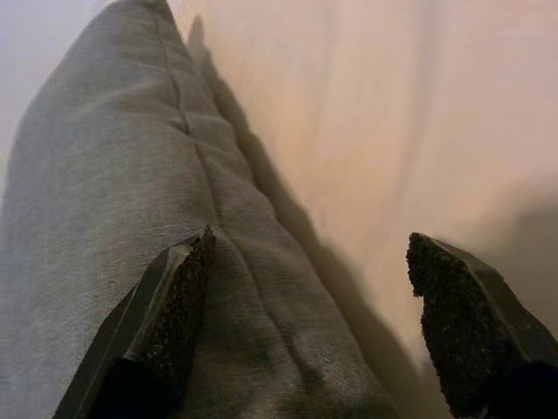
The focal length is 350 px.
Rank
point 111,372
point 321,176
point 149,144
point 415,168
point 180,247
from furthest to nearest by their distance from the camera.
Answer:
point 321,176
point 149,144
point 415,168
point 180,247
point 111,372

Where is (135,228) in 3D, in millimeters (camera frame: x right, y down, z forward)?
(-47, 7, 114)

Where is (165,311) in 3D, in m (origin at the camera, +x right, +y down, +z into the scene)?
(-0.024, 0.022, 0.074)

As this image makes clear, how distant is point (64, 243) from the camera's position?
0.115m

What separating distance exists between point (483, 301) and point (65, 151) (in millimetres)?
172

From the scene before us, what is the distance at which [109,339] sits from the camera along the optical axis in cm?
6.8

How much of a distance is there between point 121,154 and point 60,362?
0.082 m

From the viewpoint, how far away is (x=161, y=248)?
113 mm

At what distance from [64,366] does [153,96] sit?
14.6 cm

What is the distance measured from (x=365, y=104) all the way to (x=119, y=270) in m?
0.116

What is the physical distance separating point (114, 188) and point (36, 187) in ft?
0.189

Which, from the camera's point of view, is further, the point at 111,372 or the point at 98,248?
the point at 98,248

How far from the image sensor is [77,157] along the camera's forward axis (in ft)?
0.501

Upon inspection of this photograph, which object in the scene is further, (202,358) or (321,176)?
(321,176)

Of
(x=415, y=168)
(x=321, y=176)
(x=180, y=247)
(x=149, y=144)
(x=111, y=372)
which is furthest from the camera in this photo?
(x=321, y=176)

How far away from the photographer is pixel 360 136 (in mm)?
155

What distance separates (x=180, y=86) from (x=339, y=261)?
14.9 centimetres

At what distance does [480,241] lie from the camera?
0.356 ft

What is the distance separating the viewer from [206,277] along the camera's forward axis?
10.4 cm

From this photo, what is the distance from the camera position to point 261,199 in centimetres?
17.2

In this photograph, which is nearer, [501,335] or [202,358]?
[501,335]

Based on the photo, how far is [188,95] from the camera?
0.222 meters

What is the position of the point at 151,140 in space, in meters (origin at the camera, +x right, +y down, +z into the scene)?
(-0.057, -0.029, 0.156)
